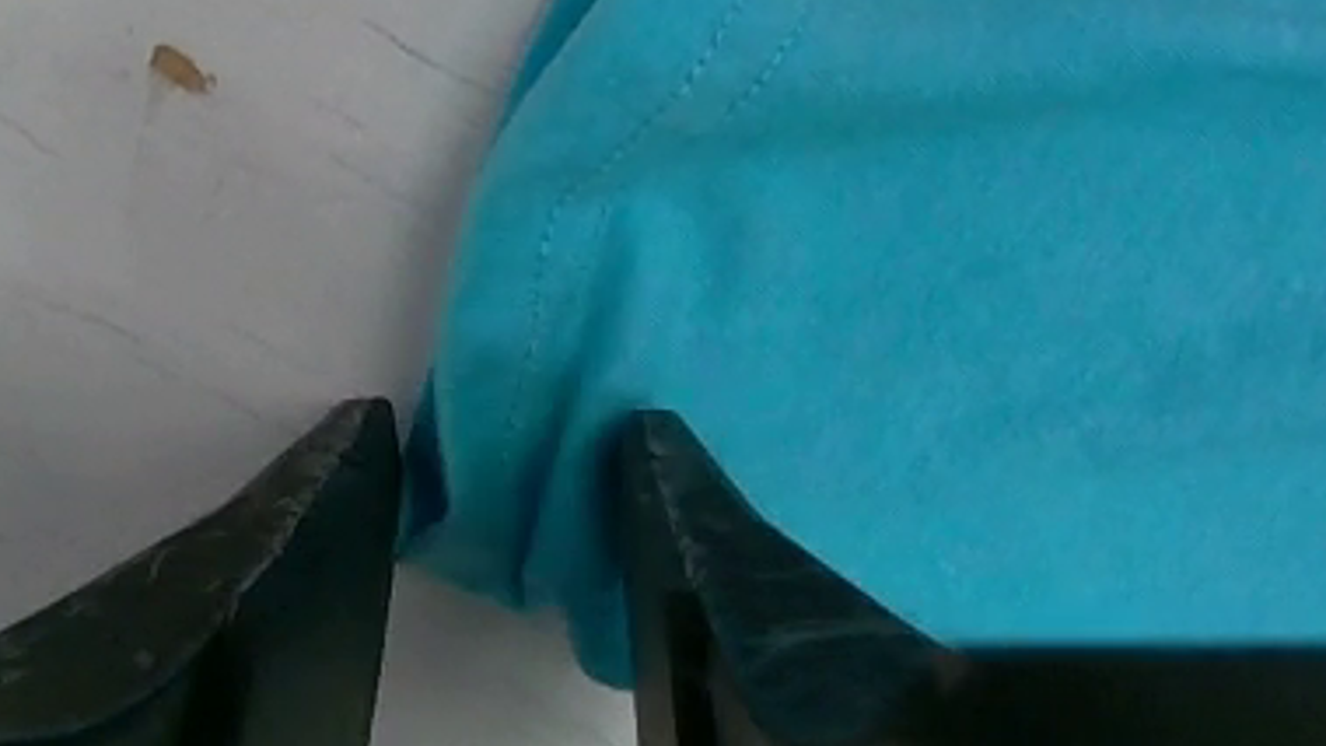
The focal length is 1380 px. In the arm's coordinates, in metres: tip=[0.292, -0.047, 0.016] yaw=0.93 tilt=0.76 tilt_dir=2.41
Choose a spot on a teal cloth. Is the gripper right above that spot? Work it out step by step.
Teal cloth: pixel (1107, 110)
Where the gripper would land: (504, 436)
Gap right in the picture ≈ 0.066 m
Gap up in the picture ≈ 0.035 m
Picture right, in the arm's axes = (cos(yaw), sin(yaw)) = (cos(0.93), sin(0.93)) = (0.598, 0.802)
Picture up, in the arm's axes = (-sin(yaw), cos(yaw)) = (-0.802, 0.598)
Move = gap right × picture right + gap up × picture up = 0.066 × (0.598, 0.802) + 0.035 × (-0.802, 0.598) = (0.011, 0.074) m
Goal = tip + move = (0.292, -0.047) + (0.011, 0.074) = (0.303, 0.027) m
Length of the move = √(0.011² + 0.074²) = 0.075 m
Lined up (within 0.02 m)? 0.075 ≥ 0.02, so no
